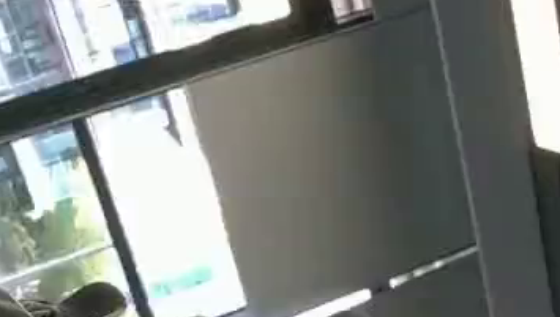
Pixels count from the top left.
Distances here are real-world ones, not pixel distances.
(1) The point at (x=265, y=194) and the point at (x=158, y=44): distance? Spell it out.
Solution: Seventy-two centimetres
(2) Looking at this photo, what's the depth of the point at (x=433, y=316)? Spell it out.
Solution: Three hundred two centimetres
(3) What's the depth of the point at (x=283, y=208) in this frame? Spell it out.
Solution: Two hundred seventy-three centimetres
(4) The point at (x=52, y=163) — depth? Spell it out.
Solution: Two hundred forty-nine centimetres
(5) Report the depth value at the point at (x=283, y=167). Spell it out.
Solution: Two hundred seventy centimetres
(6) Is the camera more than 300 centimetres away from the point at (x=158, y=44)? Reply YES or NO.
Solution: NO
(7) Could you work out the distance between the point at (x=433, y=316) and the point at (x=52, y=163)? Spell it out.
Solution: One hundred seventy-two centimetres
